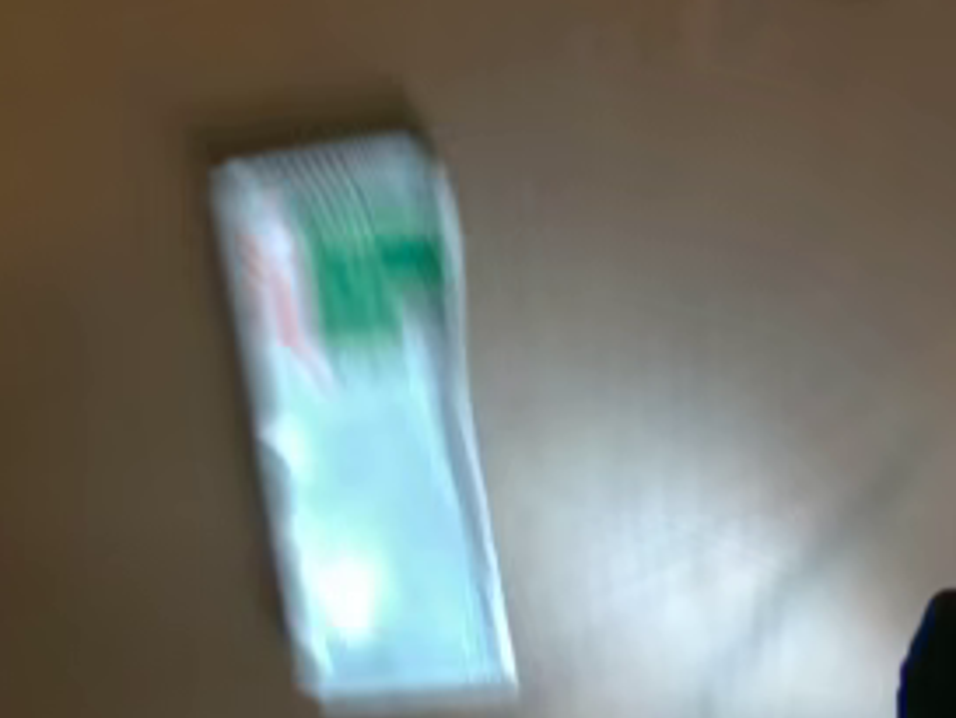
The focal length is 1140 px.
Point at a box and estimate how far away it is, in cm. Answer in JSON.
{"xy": [358, 422], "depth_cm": 28.0}
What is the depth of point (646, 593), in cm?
30.4
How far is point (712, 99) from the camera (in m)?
0.283
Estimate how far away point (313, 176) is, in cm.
27.6
